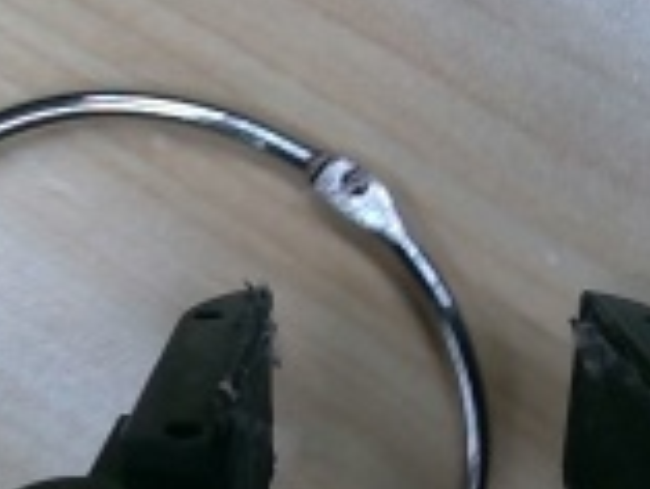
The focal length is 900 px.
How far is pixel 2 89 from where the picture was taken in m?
0.118

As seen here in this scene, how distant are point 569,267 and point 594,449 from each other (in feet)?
0.111

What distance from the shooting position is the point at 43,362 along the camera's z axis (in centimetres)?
12.0

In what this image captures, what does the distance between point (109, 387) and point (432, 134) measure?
5.4 centimetres

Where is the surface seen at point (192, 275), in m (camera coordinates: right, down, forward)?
(-0.017, 0.004, 0.119)

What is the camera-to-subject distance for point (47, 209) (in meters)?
0.119

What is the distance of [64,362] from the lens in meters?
0.120

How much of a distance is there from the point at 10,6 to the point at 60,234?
0.029 m

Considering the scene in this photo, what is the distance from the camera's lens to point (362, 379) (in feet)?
0.391

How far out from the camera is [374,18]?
4.58 inches

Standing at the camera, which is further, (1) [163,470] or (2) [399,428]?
(2) [399,428]

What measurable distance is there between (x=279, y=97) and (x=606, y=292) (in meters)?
0.050

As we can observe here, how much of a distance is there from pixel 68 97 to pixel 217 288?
3.0cm

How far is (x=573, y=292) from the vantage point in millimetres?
118

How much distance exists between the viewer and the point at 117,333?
0.392 feet

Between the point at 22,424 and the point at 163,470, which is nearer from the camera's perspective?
the point at 163,470

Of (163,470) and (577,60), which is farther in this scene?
(577,60)

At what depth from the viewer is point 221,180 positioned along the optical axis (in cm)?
11.8

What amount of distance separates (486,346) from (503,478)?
0.061 ft

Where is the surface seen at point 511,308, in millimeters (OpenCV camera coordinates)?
(25, 9, 118)

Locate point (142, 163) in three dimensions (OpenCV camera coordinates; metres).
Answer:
(-0.023, -0.010, 0.118)
